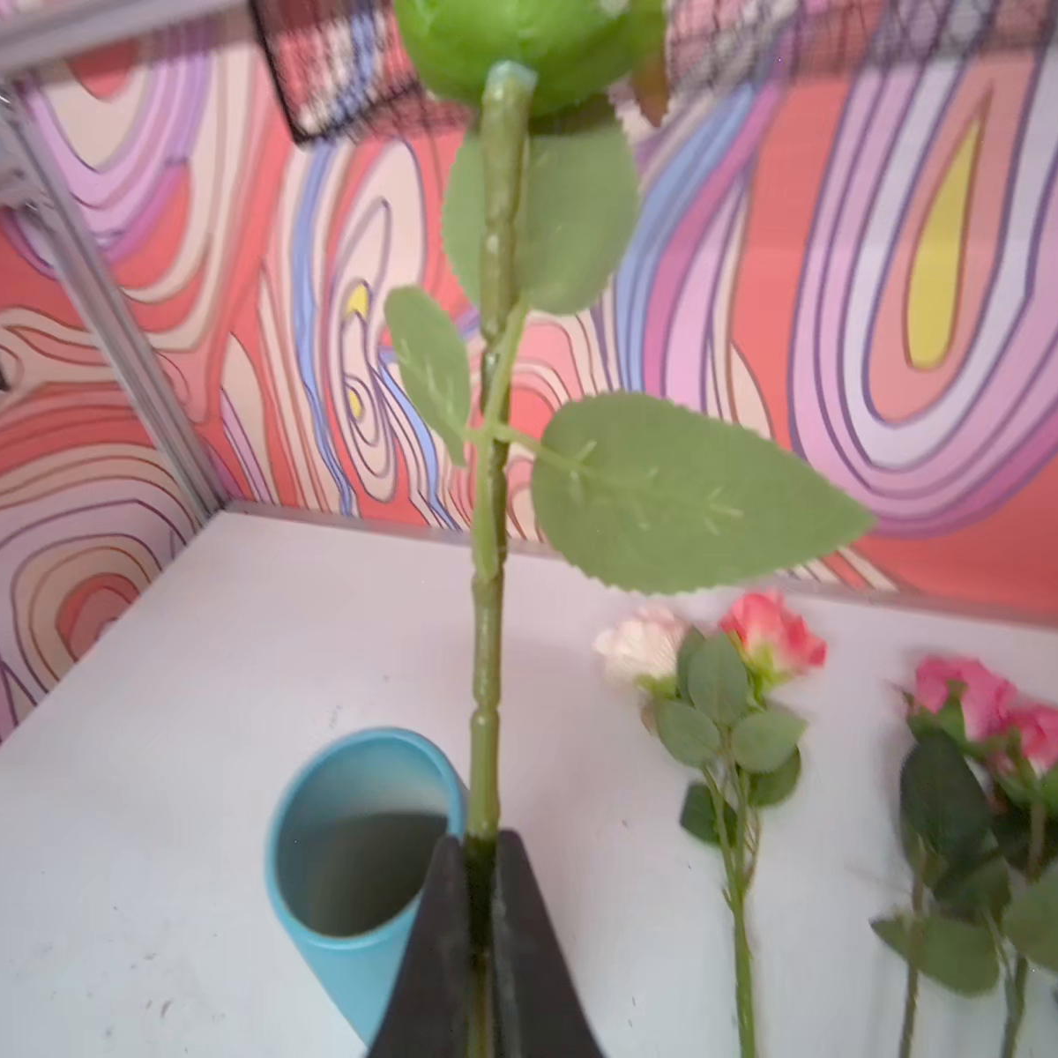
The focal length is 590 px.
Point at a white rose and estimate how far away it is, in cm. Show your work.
Position in the image: (637, 648)
Endpoints: (601, 655), (681, 639)
Size in the image = √((681 − 601)² + (655 − 639)²) = 82 px
Physical size ≈ 6.0 cm
Distance = focal length × physical size / size in the image = 590 × 6.0 / 82 = 43.2 cm
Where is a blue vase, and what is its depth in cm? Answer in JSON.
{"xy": [367, 809], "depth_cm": 23.3}
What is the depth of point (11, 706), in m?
0.619
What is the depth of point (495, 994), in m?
0.074
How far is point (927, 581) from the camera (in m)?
0.492
